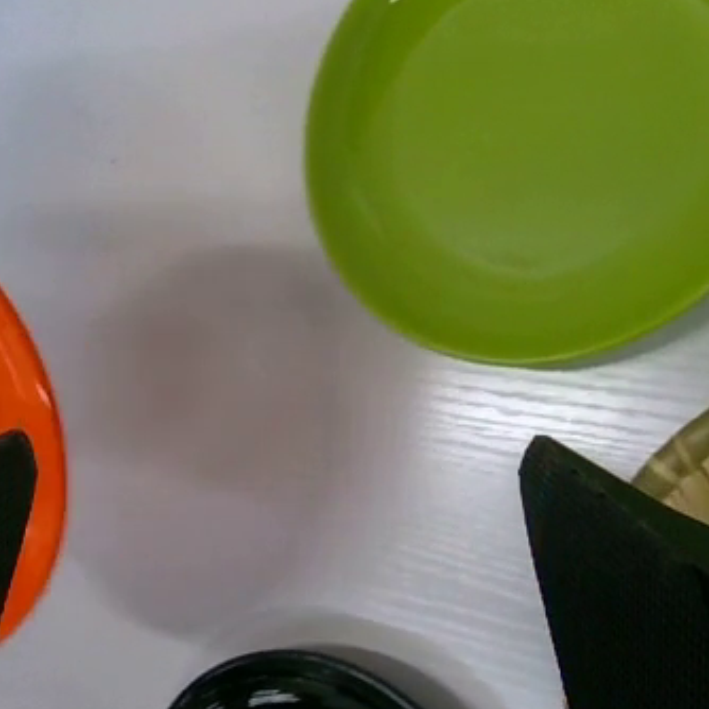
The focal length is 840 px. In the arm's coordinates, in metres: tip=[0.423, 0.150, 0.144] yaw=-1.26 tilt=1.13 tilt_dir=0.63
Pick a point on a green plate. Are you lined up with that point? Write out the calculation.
Green plate: pixel (565, 94)
Spot straight below the gripper: (520, 461)
Offset right in the picture ≈ 0.021 m
Offset up in the picture ≈ 0.109 m
Picture right, in the arm's axes = (cos(yaw), sin(yaw)) = (cos(-1.26), sin(-1.26)) = (0.306, -0.952)
Picture up, in the arm's axes = (-sin(yaw), cos(yaw)) = (0.952, 0.306)
Move = offset right × picture right + offset up × picture up = 0.021 × (0.306, -0.952) + 0.109 × (0.952, 0.306) = (0.110, 0.013) m
Goal = tip + move = (0.423, 0.150) + (0.110, 0.013) = (0.533, 0.163) m
Distance to move = √(0.110² + 0.013²) = 0.111 m
Lined up (within 0.02 m)? 0.111 ≥ 0.02, so no
